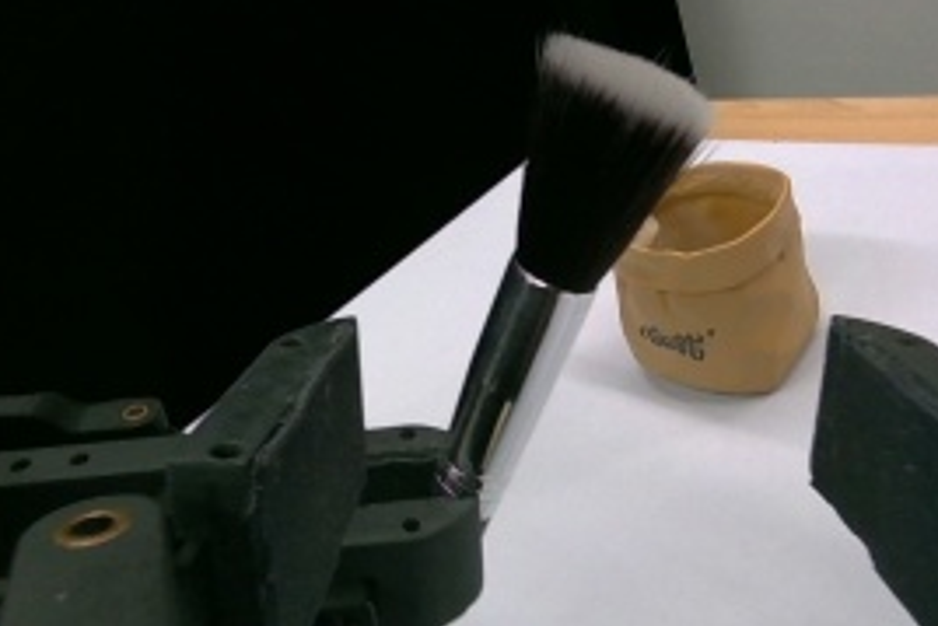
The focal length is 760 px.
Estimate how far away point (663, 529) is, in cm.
28.4
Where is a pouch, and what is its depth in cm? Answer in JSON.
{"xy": [719, 295], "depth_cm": 29.0}
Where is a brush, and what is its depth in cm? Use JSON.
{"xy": [621, 124], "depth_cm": 9.7}
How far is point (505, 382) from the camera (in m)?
0.12
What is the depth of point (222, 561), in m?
0.07
